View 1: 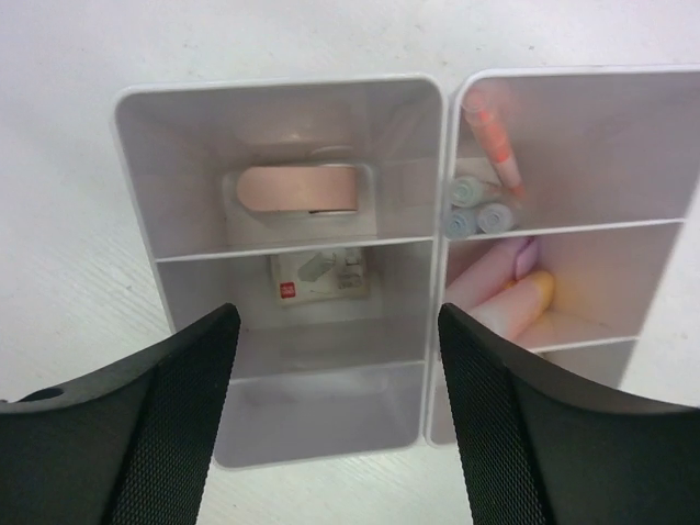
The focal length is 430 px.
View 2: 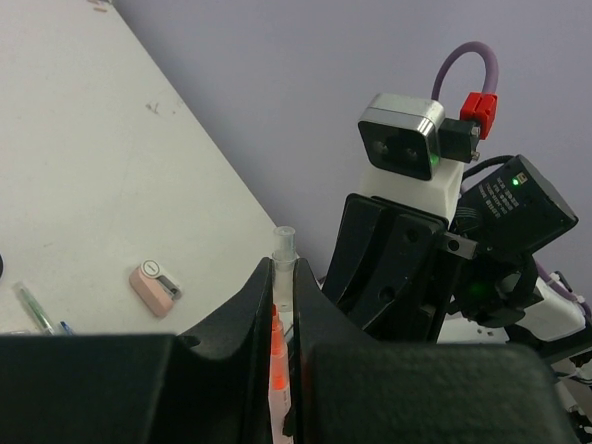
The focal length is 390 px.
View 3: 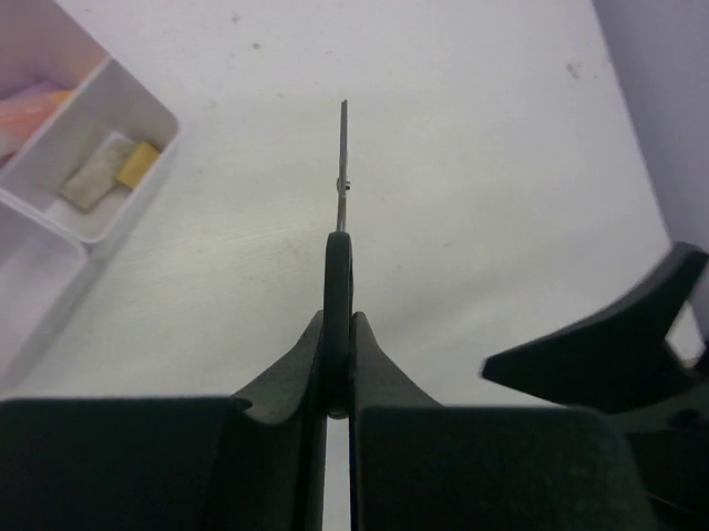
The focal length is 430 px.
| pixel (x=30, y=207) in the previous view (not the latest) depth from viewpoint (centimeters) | 43.2 |
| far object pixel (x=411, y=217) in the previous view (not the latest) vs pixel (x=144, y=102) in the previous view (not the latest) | pixel (x=144, y=102) in the previous view (not the latest) |
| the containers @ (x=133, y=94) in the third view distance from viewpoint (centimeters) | 25.7 |
